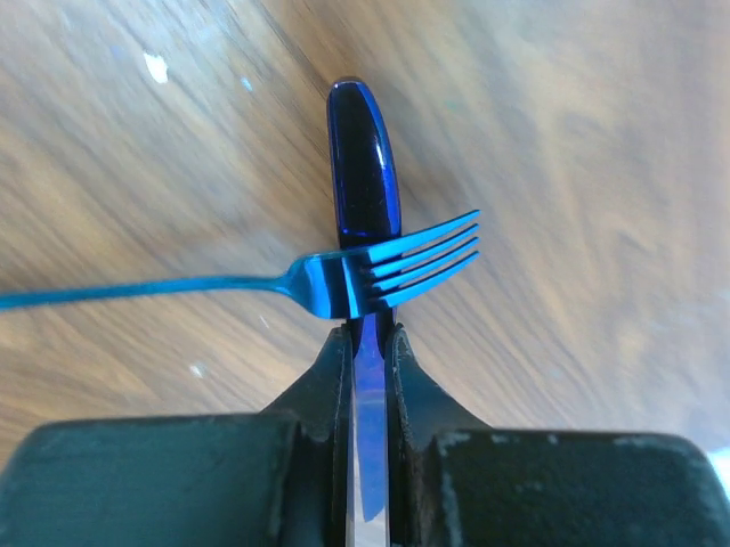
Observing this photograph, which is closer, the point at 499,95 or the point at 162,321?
the point at 499,95

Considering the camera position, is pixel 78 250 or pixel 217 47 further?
pixel 78 250

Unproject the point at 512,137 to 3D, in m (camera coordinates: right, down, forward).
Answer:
(0.040, -0.041, 0.128)

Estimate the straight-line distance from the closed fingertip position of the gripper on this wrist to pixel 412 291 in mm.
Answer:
29

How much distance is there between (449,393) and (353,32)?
6.50 inches

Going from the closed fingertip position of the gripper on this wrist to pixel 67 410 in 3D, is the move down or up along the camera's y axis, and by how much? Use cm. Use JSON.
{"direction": "down", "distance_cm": 4.0}

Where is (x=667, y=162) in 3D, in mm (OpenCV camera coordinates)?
(92, -37, 139)

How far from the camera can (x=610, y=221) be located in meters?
0.153

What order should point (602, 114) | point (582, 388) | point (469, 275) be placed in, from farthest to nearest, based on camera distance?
point (582, 388)
point (469, 275)
point (602, 114)

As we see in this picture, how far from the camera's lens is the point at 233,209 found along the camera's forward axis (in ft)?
0.445

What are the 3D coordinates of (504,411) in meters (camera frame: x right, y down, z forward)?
(0.069, 0.069, 0.235)

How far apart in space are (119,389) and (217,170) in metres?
0.121

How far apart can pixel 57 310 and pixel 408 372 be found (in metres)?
0.133

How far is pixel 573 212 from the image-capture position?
0.149 metres

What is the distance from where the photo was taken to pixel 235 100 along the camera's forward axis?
114 mm

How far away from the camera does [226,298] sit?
0.160 meters

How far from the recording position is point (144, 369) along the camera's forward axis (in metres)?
0.184

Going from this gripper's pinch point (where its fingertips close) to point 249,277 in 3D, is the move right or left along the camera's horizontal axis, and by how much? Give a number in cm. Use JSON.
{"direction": "left", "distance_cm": 4.2}

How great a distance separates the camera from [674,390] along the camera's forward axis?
0.238 m

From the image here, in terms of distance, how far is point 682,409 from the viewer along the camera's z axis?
0.833ft

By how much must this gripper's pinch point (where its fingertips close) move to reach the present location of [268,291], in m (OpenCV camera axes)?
(-0.035, -0.014, 0.006)

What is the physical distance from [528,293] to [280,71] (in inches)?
4.71

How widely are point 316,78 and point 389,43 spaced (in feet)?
0.065

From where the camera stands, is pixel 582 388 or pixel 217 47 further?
pixel 582 388

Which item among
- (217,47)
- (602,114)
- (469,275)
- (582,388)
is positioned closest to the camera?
(217,47)

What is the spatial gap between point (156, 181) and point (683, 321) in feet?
0.709

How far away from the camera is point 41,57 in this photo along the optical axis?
0.338 feet
